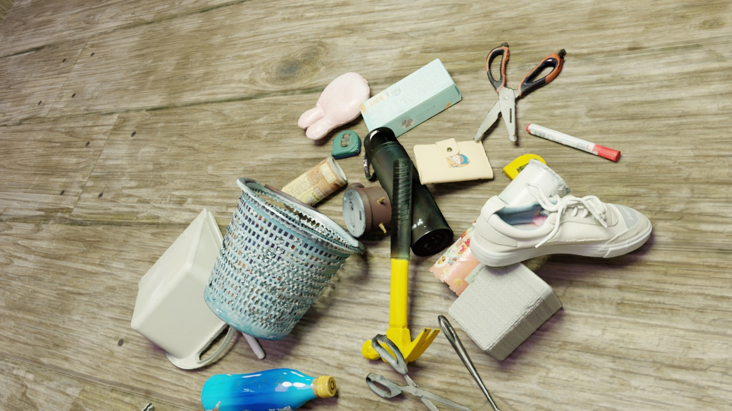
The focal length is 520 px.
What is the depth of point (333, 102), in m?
1.00
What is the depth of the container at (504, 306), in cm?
69.3
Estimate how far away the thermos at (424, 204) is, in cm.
86.9
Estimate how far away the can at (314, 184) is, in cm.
95.5
